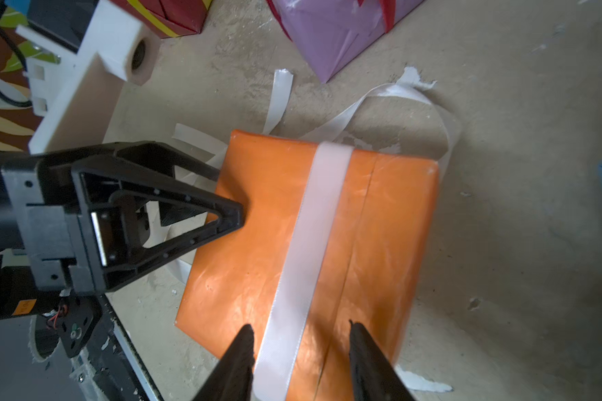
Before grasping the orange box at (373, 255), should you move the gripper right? yep
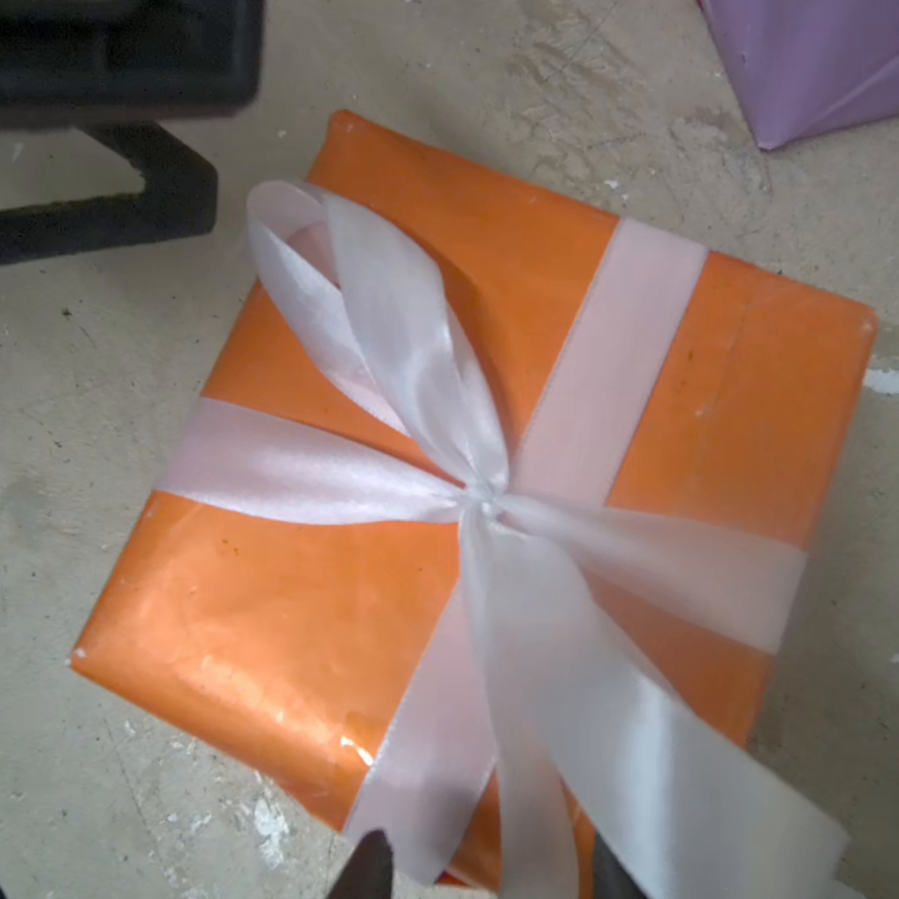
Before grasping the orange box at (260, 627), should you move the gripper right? nope
